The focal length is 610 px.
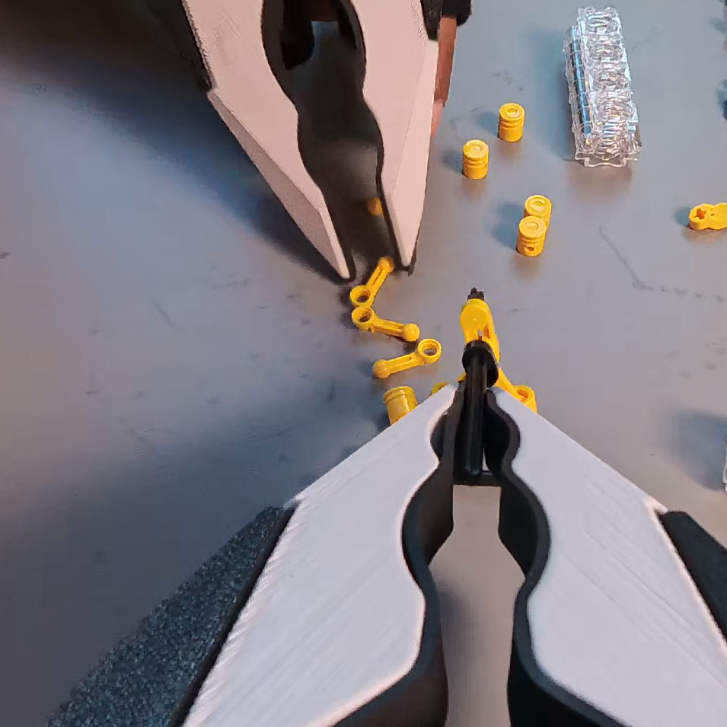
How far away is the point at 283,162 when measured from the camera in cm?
20.5

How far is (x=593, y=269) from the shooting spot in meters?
0.213

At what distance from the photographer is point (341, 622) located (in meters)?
0.075

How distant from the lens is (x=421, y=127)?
0.201m

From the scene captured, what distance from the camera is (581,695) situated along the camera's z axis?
0.060 m

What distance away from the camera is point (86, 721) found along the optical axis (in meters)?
0.067

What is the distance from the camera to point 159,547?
18.1cm

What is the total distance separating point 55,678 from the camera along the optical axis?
0.544ft
